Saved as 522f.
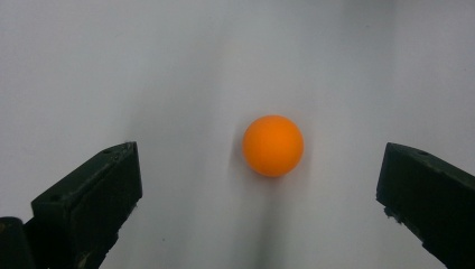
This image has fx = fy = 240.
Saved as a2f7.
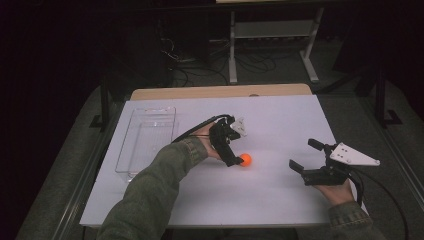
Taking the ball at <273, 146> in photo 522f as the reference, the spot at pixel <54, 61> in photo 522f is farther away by 8.3 cm.
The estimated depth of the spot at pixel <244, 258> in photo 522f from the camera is 16.6 cm.
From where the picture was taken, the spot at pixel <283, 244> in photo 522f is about 16.5 cm away.
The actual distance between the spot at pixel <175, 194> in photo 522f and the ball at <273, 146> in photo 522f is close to 8.6 cm.
